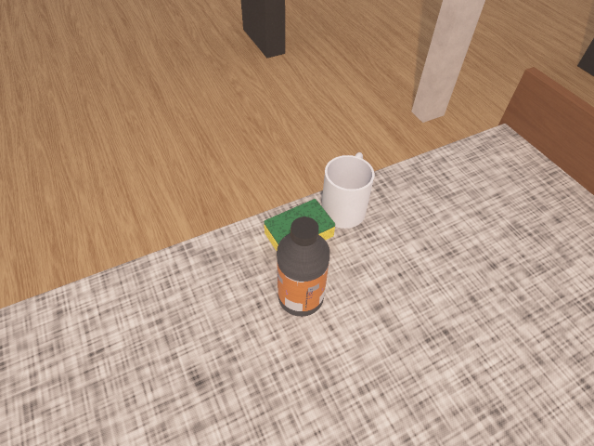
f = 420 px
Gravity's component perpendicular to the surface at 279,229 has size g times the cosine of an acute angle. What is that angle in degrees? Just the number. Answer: 0
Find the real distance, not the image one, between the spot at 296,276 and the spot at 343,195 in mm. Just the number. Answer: 161
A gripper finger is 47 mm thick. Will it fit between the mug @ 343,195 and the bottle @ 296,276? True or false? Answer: True.
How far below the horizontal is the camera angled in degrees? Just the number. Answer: 52
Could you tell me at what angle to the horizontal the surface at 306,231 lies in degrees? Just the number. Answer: 0
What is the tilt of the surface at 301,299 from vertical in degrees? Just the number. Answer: 0
